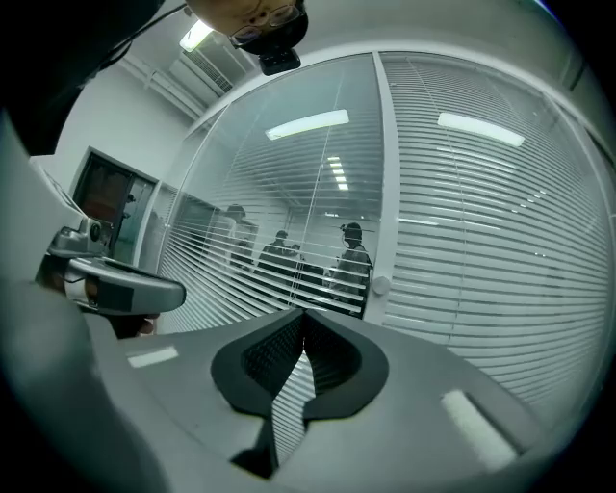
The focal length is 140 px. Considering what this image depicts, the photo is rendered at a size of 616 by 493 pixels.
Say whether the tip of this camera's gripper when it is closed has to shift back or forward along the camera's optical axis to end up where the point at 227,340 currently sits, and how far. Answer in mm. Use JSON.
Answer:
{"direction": "back", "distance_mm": 50}

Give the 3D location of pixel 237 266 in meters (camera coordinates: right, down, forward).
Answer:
(-0.205, 0.069, 0.397)

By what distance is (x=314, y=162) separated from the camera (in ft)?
1.189

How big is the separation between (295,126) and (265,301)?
1.852ft

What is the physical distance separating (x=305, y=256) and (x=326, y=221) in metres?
0.089

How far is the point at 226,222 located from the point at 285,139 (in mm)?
352

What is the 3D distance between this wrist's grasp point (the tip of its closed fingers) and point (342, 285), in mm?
188

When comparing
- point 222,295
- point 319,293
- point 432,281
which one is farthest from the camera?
point 222,295

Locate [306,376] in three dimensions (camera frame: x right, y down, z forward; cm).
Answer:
(-0.2, 28.2, 24.4)

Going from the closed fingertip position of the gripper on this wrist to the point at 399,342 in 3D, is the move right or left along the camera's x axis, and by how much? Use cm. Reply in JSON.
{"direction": "right", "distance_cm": 5.2}

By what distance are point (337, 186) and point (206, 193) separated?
0.610 metres

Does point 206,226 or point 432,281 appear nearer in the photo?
point 432,281

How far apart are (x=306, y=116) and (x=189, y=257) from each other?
73.4cm

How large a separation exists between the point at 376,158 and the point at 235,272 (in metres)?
0.483

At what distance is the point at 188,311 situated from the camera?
0.464 metres

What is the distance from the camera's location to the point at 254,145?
502mm

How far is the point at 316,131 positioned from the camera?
1.269 feet

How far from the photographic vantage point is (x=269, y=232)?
0.373 m

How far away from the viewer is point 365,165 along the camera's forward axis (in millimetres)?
302

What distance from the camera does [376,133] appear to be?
303mm

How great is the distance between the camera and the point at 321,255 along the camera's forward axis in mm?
300

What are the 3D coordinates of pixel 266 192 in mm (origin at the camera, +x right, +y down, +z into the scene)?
(-123, -151, 410)

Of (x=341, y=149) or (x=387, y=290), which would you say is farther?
(x=341, y=149)

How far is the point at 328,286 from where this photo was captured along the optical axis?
286mm

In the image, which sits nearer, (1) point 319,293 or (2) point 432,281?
(2) point 432,281

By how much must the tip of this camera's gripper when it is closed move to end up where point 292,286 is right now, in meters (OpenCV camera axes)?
(-0.027, 0.044, 0.207)

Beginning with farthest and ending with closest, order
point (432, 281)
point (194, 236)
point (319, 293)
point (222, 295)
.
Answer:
point (194, 236)
point (222, 295)
point (319, 293)
point (432, 281)
